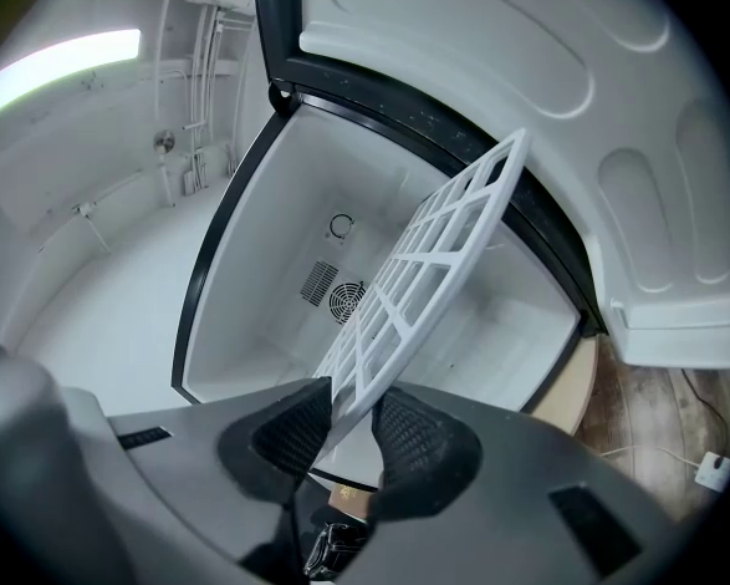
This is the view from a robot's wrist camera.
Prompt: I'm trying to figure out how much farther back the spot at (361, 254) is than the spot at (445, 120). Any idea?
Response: ~10.9in

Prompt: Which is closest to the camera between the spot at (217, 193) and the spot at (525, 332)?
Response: the spot at (525, 332)

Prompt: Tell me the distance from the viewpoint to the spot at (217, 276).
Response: ~6.3in

